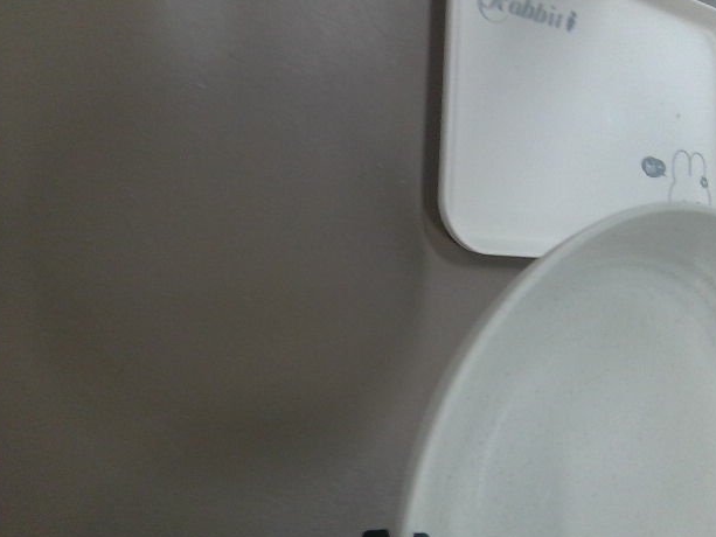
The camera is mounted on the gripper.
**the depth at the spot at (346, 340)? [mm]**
approximately 318 mm

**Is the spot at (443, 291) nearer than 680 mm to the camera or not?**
yes

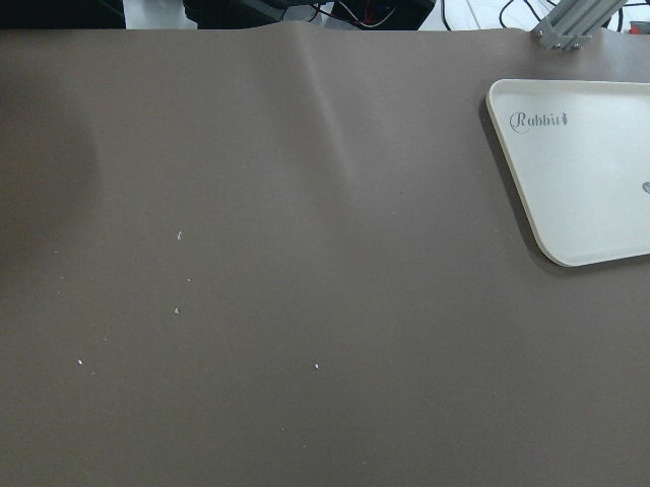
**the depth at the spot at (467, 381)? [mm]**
approximately 399 mm

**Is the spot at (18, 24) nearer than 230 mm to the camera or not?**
no

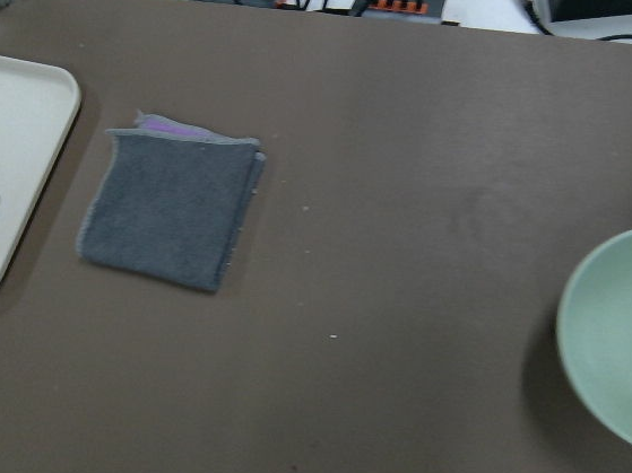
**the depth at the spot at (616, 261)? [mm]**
approximately 321 mm

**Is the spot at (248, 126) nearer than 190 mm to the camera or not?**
no

